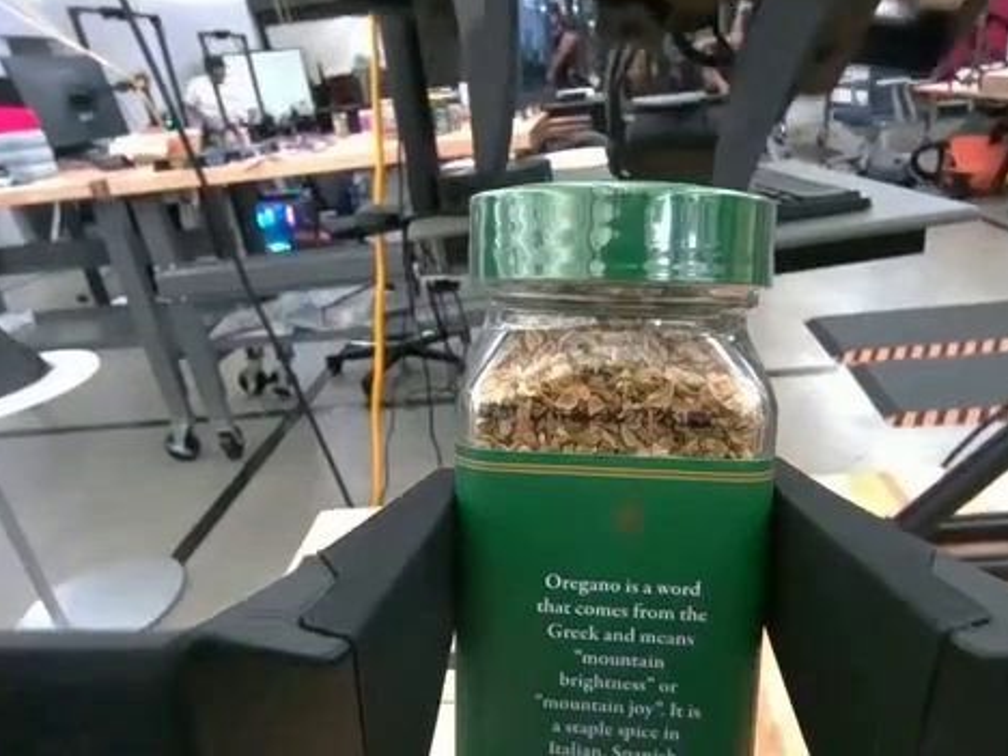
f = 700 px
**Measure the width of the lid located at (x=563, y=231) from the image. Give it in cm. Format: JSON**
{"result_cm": 1.2}

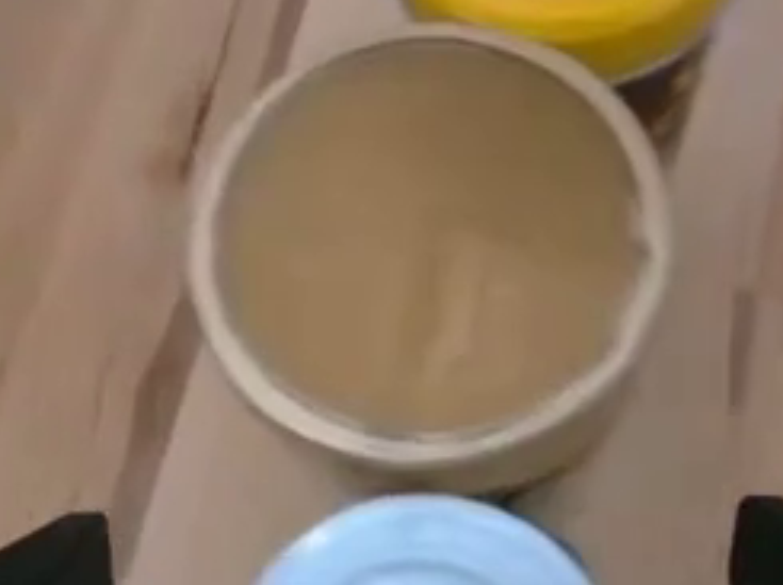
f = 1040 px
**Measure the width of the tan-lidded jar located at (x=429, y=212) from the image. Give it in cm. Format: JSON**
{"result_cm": 5.7}

